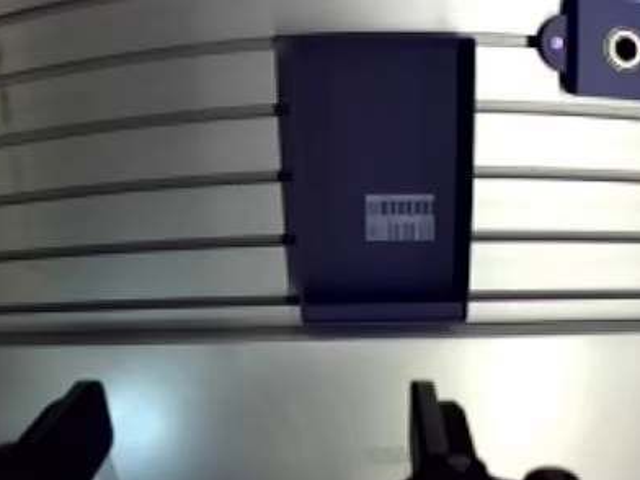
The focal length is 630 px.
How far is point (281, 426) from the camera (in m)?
0.536
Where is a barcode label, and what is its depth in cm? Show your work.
Pixel: (399, 211)
Endpoints: (366, 217), (433, 217)
Size in the image = 433 - 366 = 67 px
True size: about 5.0 cm
Depth = focal length * true size / size in the image = 630 * 5.0 / 67 = 47.0 cm
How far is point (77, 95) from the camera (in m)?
0.420
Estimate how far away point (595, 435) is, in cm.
54.3
